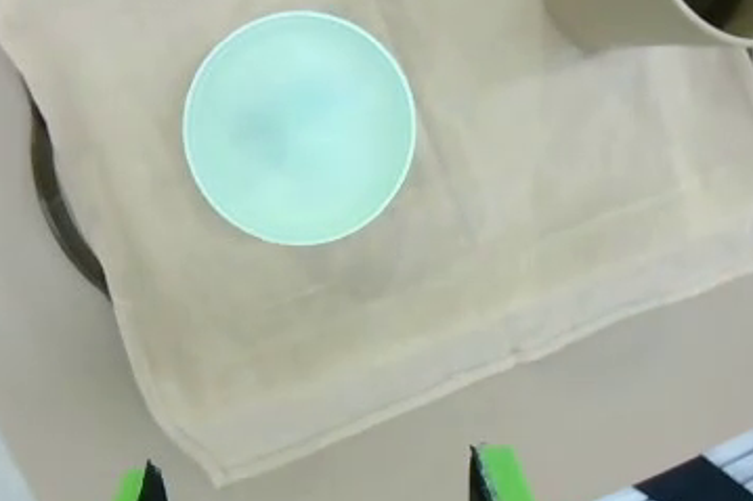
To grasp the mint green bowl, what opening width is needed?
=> Approximately 11.6 centimeters.
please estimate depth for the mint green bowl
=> About 39.6 centimeters.
